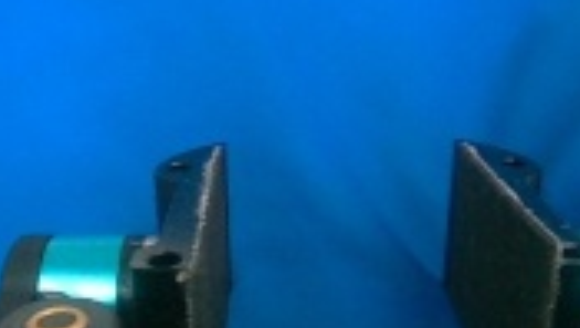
1. From the camera, how far is the point at (329, 1)?
Relative to the camera, the point at (329, 1) sits at a depth of 16.7 cm.
2. Check: the blue fabric at pixel (230, 11) nearer than 10 cm to camera? (Y/N)
N.
3. Is it more than 8.3 cm from the camera to the point at (137, 94)? (Y/N)
Y.
